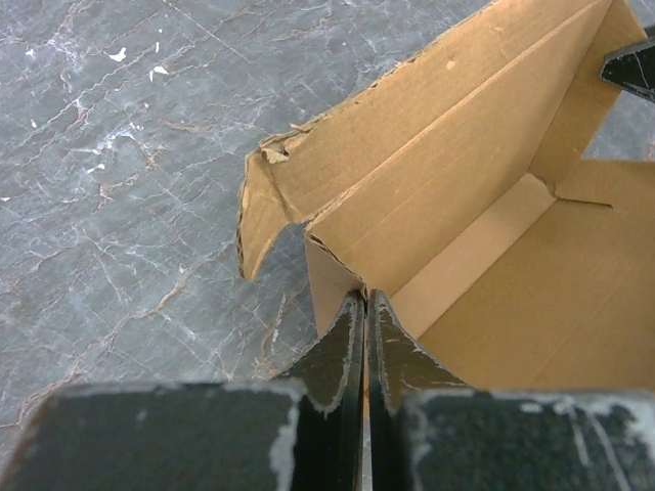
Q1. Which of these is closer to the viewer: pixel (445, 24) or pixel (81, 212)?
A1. Pixel (81, 212)

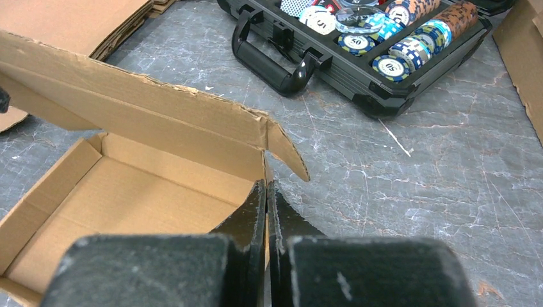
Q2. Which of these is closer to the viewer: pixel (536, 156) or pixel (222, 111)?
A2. Pixel (222, 111)

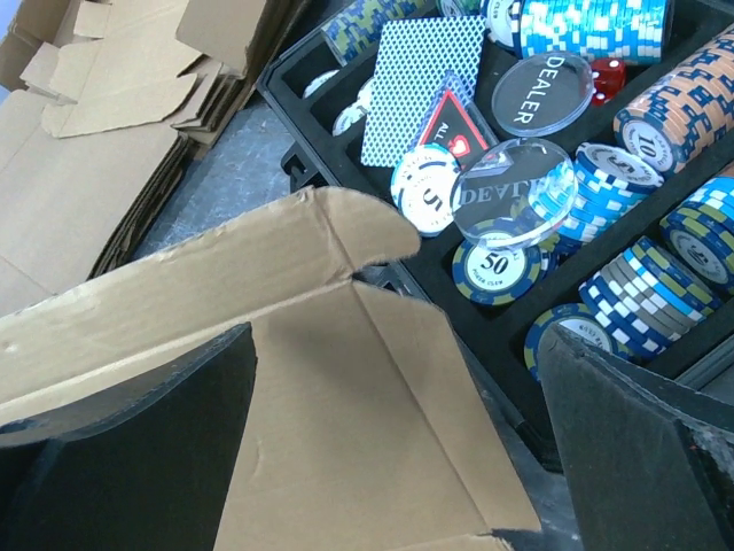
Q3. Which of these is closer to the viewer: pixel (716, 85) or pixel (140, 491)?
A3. Pixel (140, 491)

